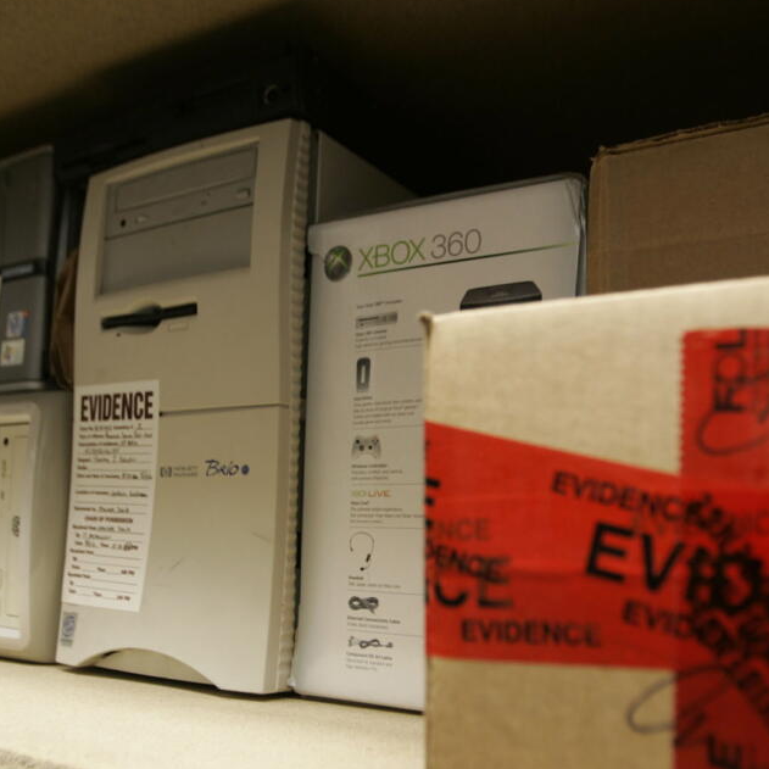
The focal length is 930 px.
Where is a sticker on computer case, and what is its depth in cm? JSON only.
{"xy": [111, 494], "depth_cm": 61.9}
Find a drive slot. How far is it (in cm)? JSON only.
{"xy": [3, 524], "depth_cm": 66.6}
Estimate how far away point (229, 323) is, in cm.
58.5
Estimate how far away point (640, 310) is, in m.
0.326
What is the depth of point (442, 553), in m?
0.343
